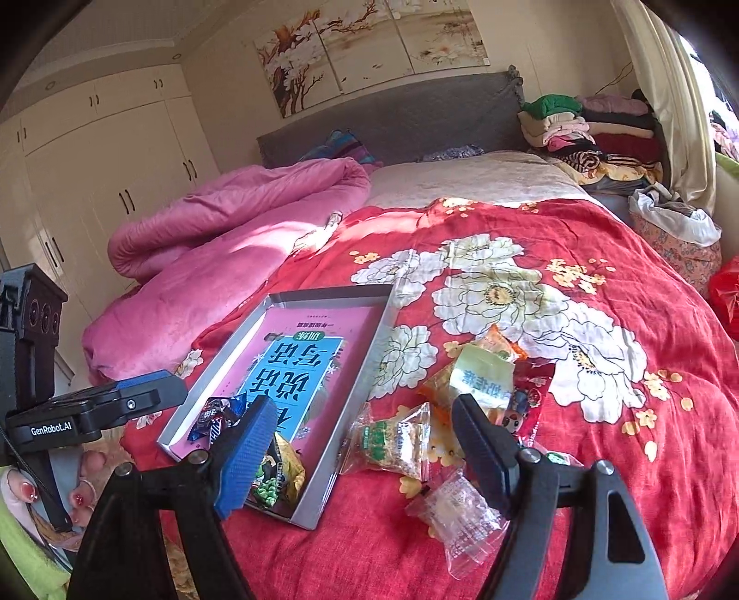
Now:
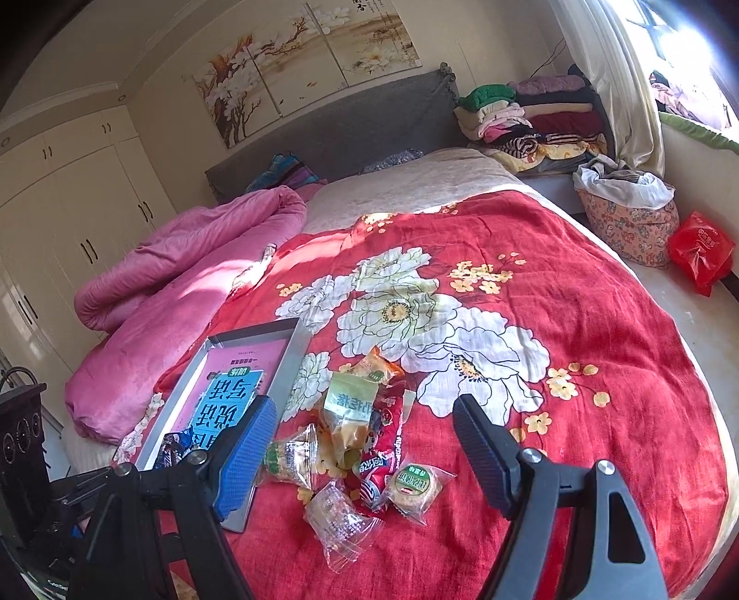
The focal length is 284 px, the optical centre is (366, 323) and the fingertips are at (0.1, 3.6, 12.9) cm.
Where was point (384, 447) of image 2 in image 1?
[526, 431]
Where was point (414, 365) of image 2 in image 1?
[534, 350]
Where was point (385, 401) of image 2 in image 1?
[532, 380]
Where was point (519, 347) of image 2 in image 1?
[624, 347]
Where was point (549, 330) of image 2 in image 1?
[647, 335]
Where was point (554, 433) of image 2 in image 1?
[659, 428]
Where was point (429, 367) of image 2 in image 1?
[550, 353]
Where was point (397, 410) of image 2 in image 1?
[545, 391]
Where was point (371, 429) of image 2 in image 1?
[513, 412]
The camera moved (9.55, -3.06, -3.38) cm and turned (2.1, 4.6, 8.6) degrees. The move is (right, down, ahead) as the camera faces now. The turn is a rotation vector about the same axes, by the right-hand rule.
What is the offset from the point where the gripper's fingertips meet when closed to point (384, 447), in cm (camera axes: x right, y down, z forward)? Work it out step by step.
Same point in image 1: (526, 431)
Lens distortion: too large to triangulate
Depth ≈ 20.7 cm
Right of the camera ≈ 1.4 cm
Down from the camera ≈ 9.7 cm
Offset = (right, down, depth) - fingertips = (1.4, 9.7, 20.7) - (0.1, 3.6, 12.9) = (1.3, 6.1, 7.8) cm
Between the fingers? no
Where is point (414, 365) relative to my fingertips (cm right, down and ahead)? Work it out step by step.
Same point in image 1: (534, 350)
Lens distortion: too large to triangulate
Depth ≈ 28.2 cm
Right of the camera = (x - centre x) × depth / focal length = (414 - 366) × 28.2 / 284 = 4.8 cm
Down from the camera = (y - centre y) × depth / focal length = (365 - 323) × 28.2 / 284 = 4.2 cm
Offset = (right, down, depth) - fingertips = (4.8, 4.2, 28.2) - (0.1, 3.6, 12.9) = (4.7, 0.6, 15.3) cm
Between the fingers? no
